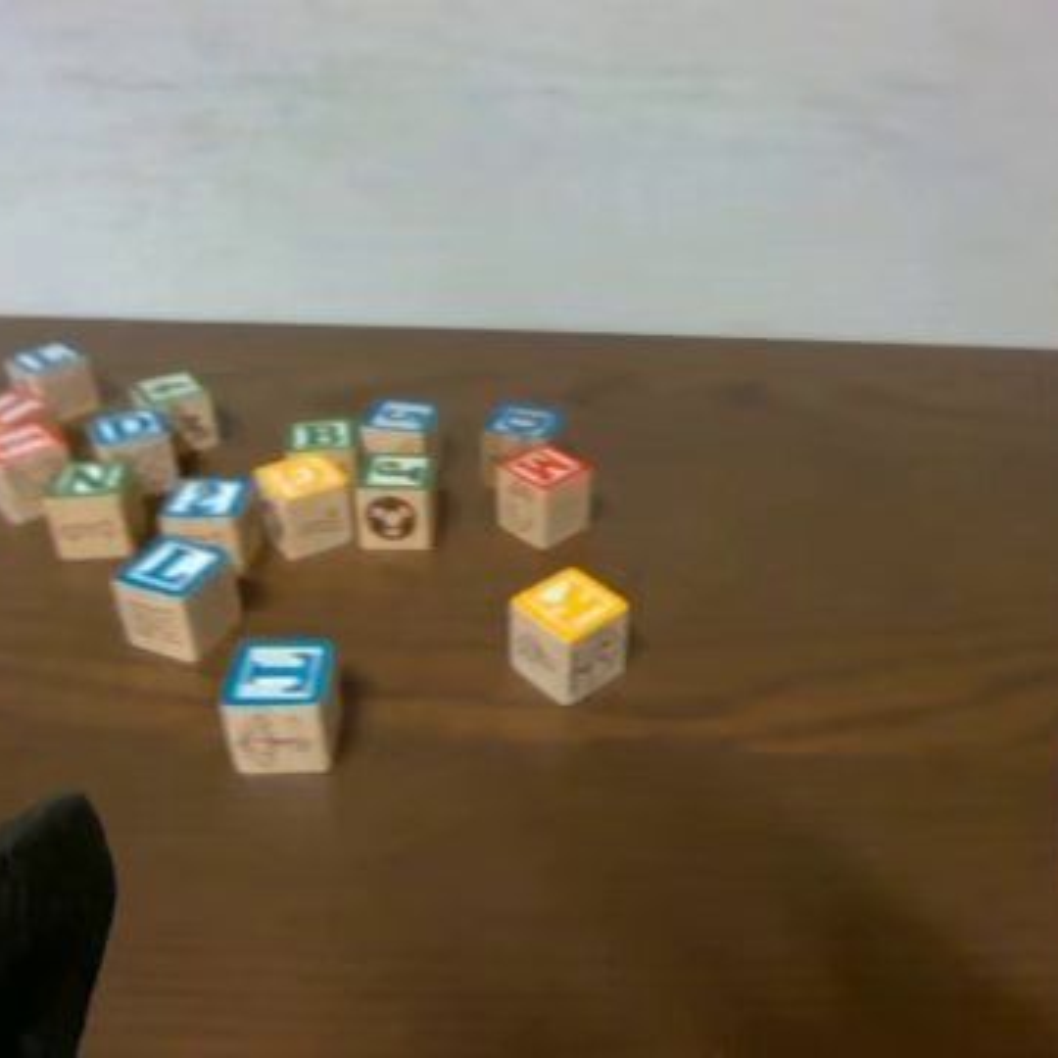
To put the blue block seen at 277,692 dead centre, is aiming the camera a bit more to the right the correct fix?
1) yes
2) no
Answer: 2
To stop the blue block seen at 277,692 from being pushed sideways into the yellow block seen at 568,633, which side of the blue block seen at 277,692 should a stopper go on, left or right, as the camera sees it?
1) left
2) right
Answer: 2
